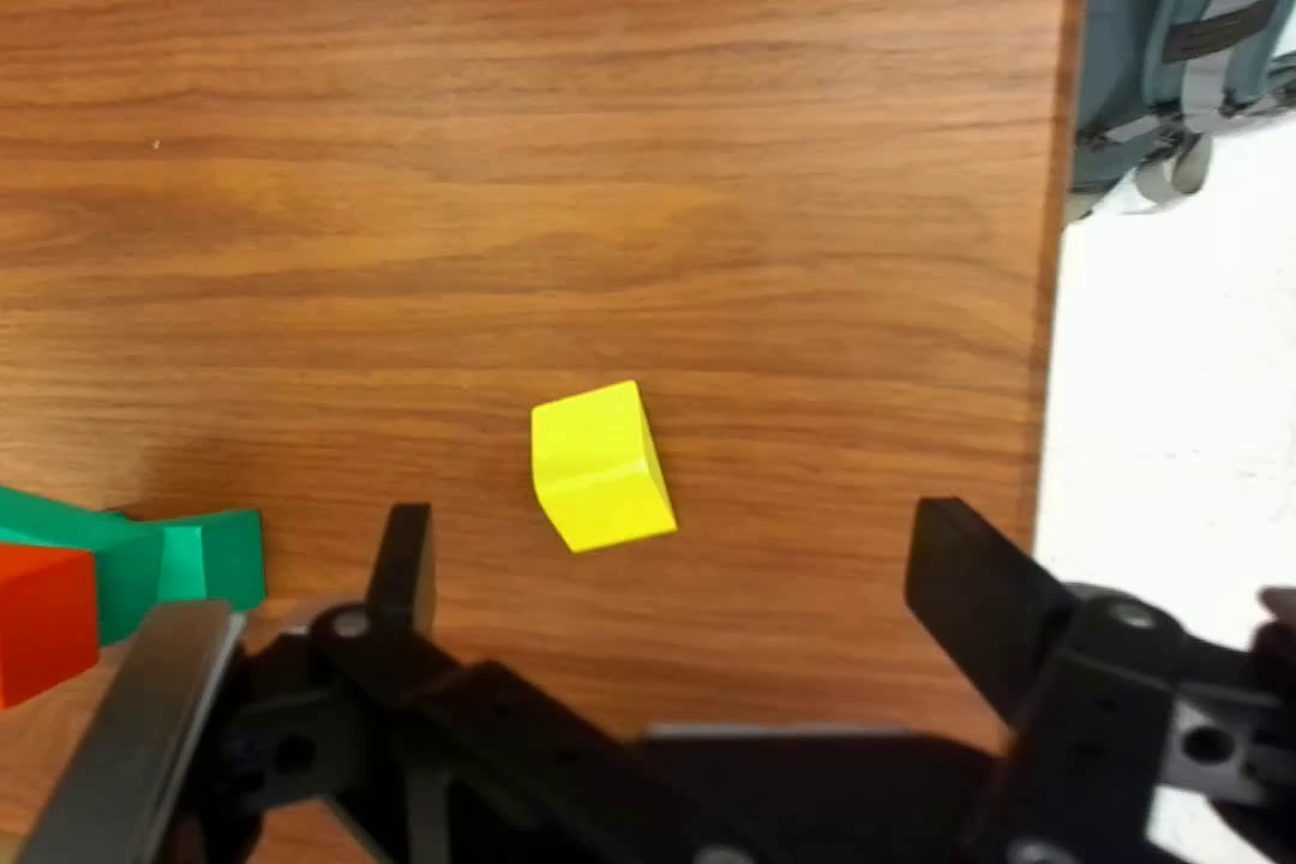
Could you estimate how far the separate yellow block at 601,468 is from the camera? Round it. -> Approximately 21 cm.
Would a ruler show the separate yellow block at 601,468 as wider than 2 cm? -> Yes.
